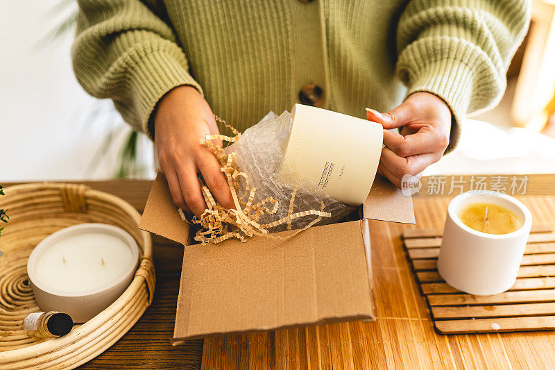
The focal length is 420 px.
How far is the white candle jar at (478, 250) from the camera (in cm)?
58.7
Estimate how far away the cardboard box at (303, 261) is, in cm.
46.3
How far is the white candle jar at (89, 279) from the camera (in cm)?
62.2
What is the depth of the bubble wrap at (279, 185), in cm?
53.8
